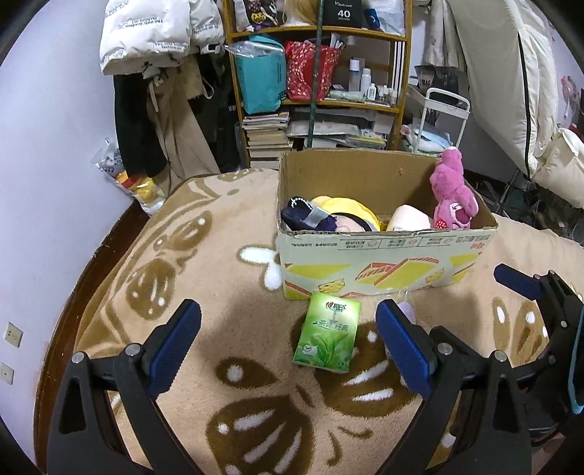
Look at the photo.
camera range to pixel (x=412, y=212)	25.5 centimeters
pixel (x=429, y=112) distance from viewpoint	76.0 centimeters
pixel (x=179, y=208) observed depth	39.6 centimeters
